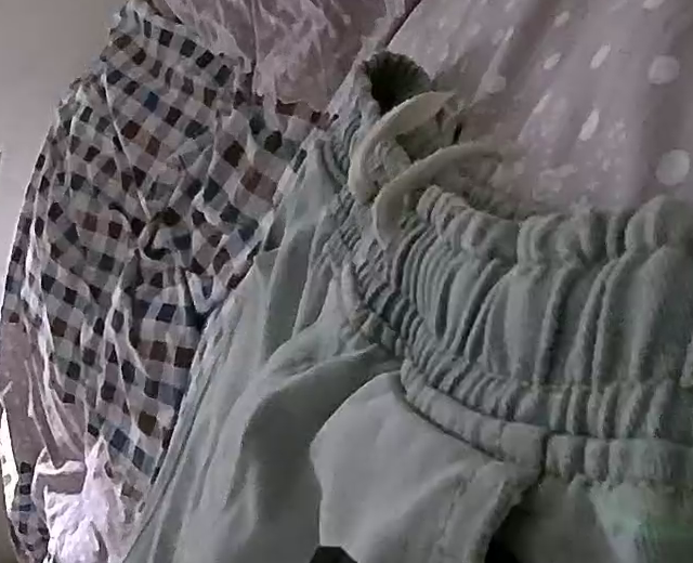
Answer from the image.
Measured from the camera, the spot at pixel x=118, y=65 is 95.4 cm away.
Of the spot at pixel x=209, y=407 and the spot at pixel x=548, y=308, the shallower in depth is the spot at pixel x=548, y=308.
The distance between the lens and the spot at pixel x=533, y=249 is 13.1 cm.
